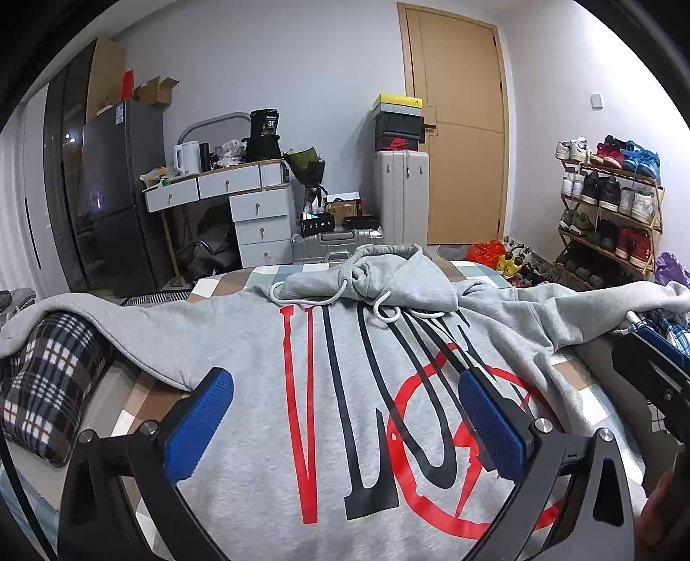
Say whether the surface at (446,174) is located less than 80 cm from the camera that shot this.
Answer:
No.
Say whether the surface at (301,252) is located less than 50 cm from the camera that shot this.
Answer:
No.
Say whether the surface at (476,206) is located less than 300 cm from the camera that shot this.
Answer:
Yes.
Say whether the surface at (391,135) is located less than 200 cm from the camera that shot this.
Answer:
Yes.
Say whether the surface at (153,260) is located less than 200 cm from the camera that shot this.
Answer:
Yes.
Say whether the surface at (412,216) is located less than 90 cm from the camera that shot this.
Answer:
No.
